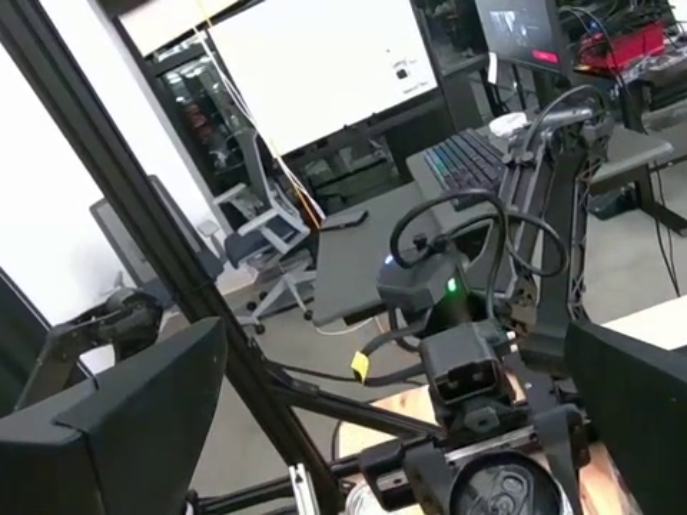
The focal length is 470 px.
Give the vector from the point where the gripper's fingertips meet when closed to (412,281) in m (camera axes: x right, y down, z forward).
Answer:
(0.041, 0.000, 0.267)

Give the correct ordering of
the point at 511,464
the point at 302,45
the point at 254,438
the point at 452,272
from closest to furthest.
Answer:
the point at 511,464, the point at 452,272, the point at 254,438, the point at 302,45

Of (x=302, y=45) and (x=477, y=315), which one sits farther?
(x=302, y=45)

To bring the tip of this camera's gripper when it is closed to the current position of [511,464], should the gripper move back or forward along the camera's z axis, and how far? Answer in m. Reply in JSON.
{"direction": "forward", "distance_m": 0.154}

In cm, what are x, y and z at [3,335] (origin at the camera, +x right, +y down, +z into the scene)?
(-139.1, 31.9, 194.5)

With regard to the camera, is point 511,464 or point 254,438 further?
point 254,438

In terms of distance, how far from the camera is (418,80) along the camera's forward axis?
306.4cm

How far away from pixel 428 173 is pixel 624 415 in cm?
123.0

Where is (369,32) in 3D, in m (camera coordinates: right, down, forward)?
(0.172, -1.438, 2.945)

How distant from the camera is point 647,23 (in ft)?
7.293

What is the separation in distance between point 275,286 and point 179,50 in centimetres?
173.3

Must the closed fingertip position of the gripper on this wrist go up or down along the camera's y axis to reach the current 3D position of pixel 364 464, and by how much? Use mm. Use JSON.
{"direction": "down", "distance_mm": 131}

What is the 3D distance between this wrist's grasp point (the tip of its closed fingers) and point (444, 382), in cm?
23.0

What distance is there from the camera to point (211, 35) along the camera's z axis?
3.007 metres

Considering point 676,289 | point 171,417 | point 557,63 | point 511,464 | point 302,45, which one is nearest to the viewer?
point 171,417

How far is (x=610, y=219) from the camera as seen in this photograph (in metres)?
2.498

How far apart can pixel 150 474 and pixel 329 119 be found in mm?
3253

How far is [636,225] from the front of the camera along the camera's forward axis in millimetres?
2351

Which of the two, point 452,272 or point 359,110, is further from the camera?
point 359,110

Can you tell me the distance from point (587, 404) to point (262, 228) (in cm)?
271.3

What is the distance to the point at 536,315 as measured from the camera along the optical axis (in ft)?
1.426

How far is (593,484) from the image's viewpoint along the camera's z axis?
1.716 feet

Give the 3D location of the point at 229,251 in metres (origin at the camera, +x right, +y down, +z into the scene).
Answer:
(-0.706, -0.041, 2.936)

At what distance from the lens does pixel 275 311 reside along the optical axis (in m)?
3.198

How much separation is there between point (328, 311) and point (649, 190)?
2.207 m

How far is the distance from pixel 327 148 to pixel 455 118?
928mm

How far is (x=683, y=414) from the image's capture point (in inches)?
2.79
